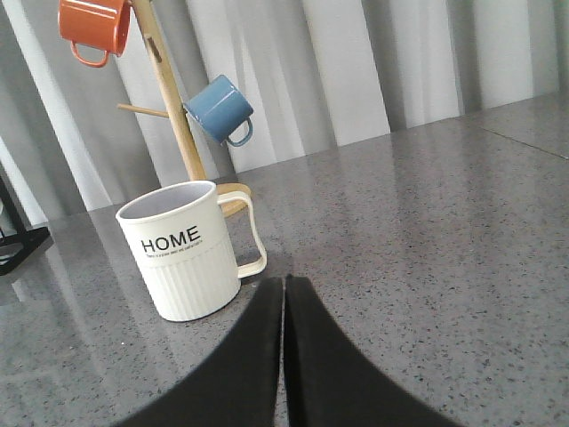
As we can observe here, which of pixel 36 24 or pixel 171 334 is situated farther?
pixel 36 24

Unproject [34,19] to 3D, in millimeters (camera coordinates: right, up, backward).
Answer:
(-378, 281, -674)

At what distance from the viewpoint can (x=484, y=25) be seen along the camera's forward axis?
2.382 ft

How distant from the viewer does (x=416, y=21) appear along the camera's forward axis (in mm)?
698

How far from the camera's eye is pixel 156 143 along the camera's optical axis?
0.762 m

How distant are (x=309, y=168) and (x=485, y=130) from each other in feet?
0.872

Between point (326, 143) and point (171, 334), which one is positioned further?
point (326, 143)

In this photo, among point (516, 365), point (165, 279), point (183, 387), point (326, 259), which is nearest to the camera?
point (183, 387)

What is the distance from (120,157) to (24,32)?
0.764 ft

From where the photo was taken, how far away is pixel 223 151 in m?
0.784

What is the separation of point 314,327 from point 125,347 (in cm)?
31.2

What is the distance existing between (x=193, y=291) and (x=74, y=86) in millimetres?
527

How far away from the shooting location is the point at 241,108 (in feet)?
1.874

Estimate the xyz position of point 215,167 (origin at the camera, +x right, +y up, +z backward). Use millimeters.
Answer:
(-119, 64, -793)

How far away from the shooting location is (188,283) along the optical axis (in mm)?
350

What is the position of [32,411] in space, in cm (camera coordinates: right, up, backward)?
(-17.3, -14.5, -30.6)

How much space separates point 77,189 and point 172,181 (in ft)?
0.556

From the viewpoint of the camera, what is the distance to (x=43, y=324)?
0.422 metres

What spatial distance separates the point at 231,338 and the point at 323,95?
0.709 m

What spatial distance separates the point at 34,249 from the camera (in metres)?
0.642

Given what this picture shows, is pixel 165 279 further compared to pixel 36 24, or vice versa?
pixel 36 24

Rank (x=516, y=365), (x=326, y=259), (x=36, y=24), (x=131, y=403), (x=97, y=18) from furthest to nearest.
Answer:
(x=36, y=24) → (x=97, y=18) → (x=326, y=259) → (x=131, y=403) → (x=516, y=365)

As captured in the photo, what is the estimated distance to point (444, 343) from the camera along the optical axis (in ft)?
0.888
